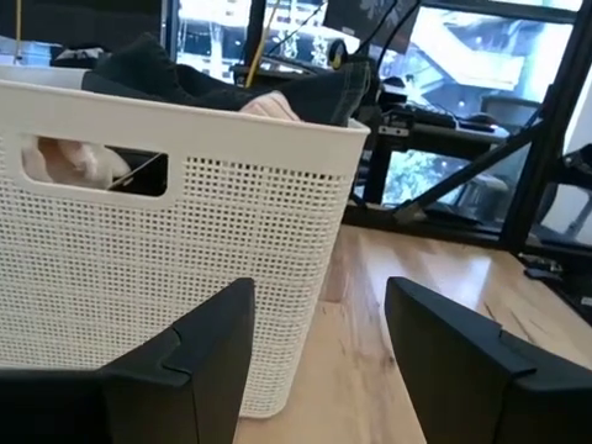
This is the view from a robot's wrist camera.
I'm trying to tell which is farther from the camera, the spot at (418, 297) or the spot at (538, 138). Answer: The spot at (538, 138).
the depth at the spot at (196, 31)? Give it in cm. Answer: About 322.4 centimetres.
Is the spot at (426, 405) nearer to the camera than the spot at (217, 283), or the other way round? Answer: The spot at (426, 405).
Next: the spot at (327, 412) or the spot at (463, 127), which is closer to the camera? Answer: The spot at (327, 412).
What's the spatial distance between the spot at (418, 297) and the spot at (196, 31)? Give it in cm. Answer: About 360.7 centimetres.
